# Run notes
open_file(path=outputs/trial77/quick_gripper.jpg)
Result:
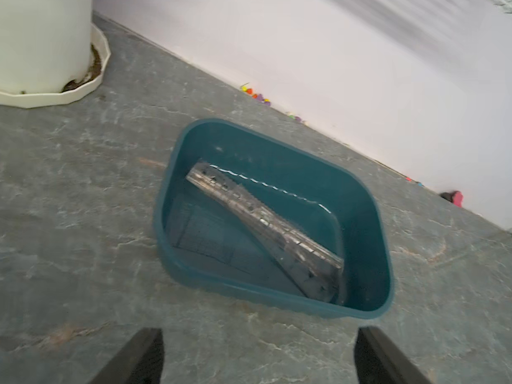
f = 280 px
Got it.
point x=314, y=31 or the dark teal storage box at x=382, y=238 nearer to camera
The dark teal storage box at x=382, y=238
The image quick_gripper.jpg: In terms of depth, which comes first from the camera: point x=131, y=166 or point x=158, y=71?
Point x=131, y=166
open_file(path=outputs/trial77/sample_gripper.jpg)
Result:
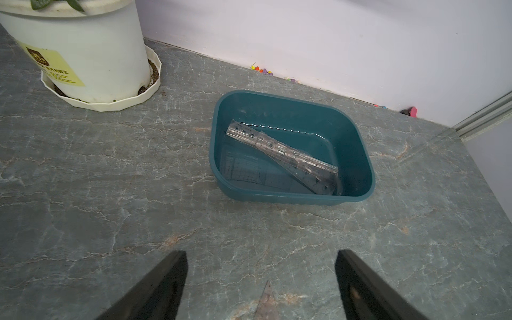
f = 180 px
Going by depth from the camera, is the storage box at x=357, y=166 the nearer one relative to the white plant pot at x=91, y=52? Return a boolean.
False
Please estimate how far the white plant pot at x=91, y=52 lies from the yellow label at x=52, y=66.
About 5.2 cm
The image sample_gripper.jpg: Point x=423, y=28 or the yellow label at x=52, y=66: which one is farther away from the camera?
Point x=423, y=28
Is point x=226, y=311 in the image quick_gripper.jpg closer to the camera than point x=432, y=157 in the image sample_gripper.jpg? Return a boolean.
True
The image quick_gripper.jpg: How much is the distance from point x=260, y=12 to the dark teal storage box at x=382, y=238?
About 33.0 cm
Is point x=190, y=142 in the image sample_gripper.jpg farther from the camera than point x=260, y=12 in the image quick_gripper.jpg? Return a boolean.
False
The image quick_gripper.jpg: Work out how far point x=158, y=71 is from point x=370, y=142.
About 38.3 cm
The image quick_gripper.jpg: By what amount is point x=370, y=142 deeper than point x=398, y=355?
About 44.4 cm
